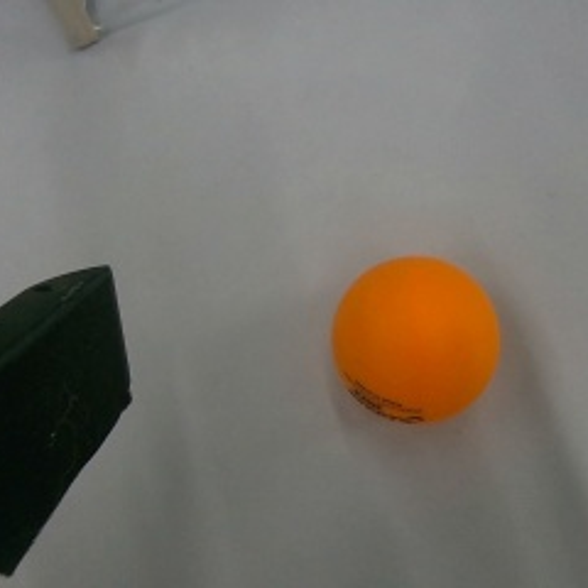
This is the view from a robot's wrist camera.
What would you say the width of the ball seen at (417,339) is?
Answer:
3.7cm.
